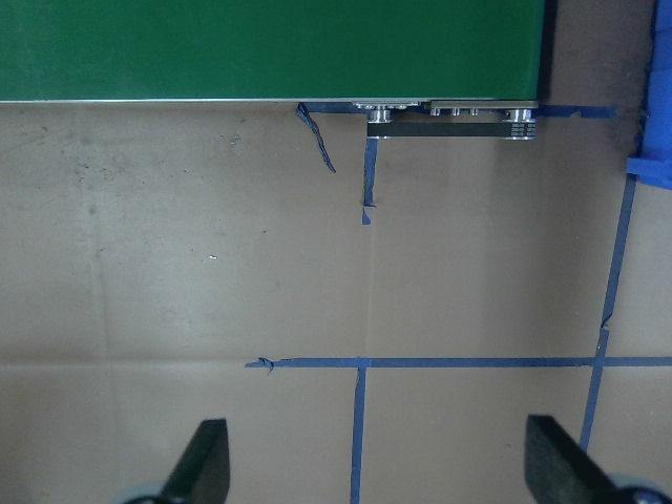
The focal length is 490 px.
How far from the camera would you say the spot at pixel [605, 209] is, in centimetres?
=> Its depth is about 44.9 cm.
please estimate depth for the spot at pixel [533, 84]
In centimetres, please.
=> 35.1 cm from the camera.
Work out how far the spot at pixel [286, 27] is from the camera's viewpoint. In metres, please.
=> That's 0.336 m.
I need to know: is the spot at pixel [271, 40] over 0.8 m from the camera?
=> no
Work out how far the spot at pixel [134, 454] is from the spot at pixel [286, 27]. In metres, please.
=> Looks like 0.430 m.
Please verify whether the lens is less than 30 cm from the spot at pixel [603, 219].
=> no
